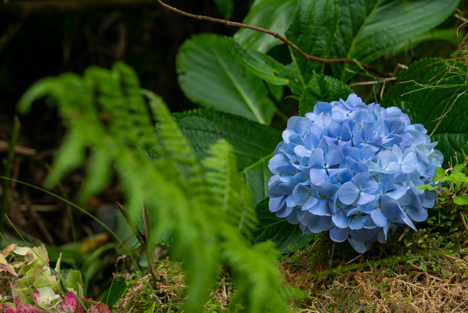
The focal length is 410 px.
The thin twig @ x=149, y=242 has a depth from the camera of 36.8cm.
Edge to edge, the thin twig @ x=149, y=242 spans 0.5cm.
The distance from the camera to the mottled pink leaf @ x=44, y=297 is 37.1cm.
The bare brown branch @ x=132, y=225 is at a depth of 35.1cm.
Edge to edge, the bare brown branch @ x=132, y=225 spans 0.6cm.
The real-world distance between the bare brown branch @ x=132, y=225 and the thin twig @ x=149, y=242 is approximately 2.7cm.
In reality, the mottled pink leaf @ x=44, y=297 is 2.6cm wide.
